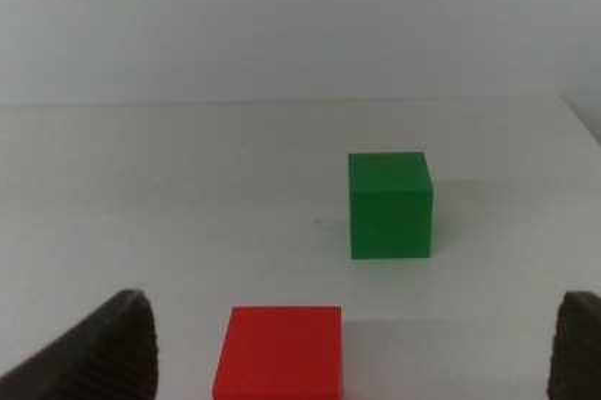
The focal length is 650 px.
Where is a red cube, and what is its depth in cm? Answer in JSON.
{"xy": [280, 361], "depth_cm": 26.8}
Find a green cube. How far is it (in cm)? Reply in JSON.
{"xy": [391, 205], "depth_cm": 39.6}
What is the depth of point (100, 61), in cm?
64.8
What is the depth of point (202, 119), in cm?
64.1
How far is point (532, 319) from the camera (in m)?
0.358
